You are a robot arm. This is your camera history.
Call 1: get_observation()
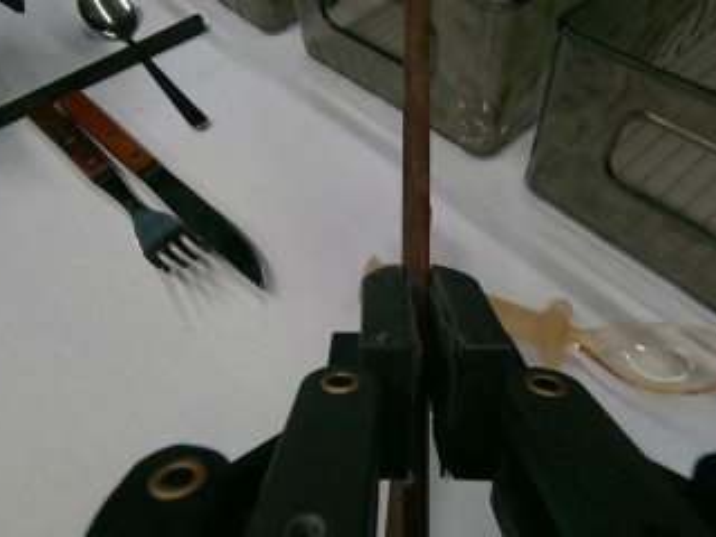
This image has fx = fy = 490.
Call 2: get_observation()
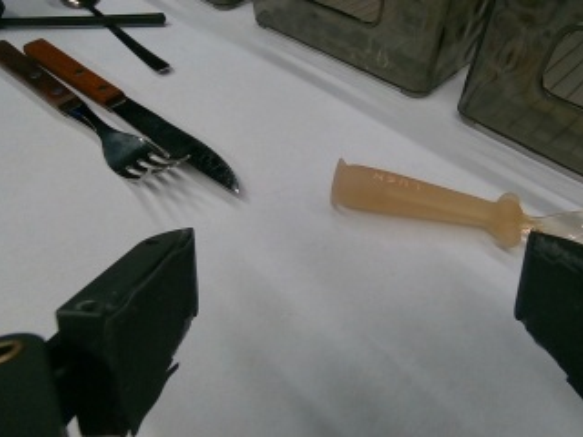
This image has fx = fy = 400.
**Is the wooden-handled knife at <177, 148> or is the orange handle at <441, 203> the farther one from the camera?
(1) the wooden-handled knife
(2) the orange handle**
1

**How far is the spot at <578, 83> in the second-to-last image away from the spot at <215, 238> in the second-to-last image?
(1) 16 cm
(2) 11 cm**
1

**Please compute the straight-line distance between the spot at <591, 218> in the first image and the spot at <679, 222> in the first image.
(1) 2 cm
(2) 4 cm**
2

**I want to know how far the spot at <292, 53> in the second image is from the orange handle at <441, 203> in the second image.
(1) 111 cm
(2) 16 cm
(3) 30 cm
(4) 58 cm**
2

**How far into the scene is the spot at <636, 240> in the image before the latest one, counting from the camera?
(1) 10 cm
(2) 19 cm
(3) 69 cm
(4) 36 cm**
2

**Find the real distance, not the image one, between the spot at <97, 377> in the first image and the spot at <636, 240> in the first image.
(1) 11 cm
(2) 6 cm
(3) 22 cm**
3

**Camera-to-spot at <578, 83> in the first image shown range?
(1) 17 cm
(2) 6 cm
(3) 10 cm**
1

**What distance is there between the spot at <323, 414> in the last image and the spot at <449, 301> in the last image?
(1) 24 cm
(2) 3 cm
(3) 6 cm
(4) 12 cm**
3

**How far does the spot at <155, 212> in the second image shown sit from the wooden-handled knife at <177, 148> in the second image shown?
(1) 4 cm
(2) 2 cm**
1

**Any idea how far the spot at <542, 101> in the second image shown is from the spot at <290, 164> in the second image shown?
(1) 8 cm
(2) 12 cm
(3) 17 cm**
2

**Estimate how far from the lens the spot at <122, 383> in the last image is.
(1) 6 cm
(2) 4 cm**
1

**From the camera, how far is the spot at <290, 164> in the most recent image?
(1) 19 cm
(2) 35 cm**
1

